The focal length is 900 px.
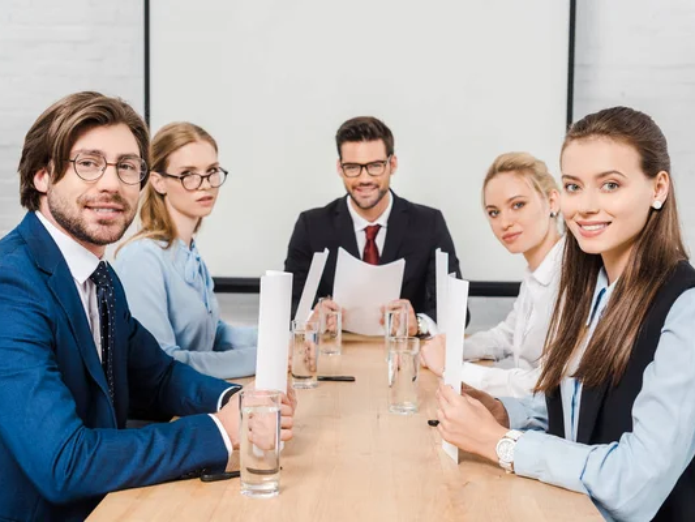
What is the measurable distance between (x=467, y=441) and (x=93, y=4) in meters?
3.12

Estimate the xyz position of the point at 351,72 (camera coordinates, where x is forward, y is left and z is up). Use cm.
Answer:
(398, -2, 83)

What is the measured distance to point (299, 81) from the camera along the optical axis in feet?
13.1

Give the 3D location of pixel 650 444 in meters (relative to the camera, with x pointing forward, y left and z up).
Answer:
(1.38, -0.46, -0.28)

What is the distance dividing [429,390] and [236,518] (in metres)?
1.02

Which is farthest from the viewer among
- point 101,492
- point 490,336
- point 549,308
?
point 490,336

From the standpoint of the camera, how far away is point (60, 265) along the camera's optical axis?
156cm

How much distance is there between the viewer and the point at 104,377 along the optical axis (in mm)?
1619

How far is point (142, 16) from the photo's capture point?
397 centimetres

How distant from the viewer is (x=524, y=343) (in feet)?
8.58

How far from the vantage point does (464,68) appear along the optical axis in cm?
396

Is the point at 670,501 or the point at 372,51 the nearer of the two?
the point at 670,501

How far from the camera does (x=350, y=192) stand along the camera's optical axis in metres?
3.60

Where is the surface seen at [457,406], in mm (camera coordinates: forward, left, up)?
(1554, -189, -250)

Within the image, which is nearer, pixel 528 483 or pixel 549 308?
pixel 528 483

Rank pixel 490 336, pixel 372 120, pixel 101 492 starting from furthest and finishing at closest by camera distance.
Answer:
pixel 372 120 → pixel 490 336 → pixel 101 492

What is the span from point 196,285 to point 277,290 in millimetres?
1228

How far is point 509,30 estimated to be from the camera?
3.94m

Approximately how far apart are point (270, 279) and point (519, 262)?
9.00 feet

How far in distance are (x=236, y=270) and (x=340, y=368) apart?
1.68m

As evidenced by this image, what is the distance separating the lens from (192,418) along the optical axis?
149 centimetres

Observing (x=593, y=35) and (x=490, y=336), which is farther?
(x=593, y=35)

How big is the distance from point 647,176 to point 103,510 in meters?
1.08
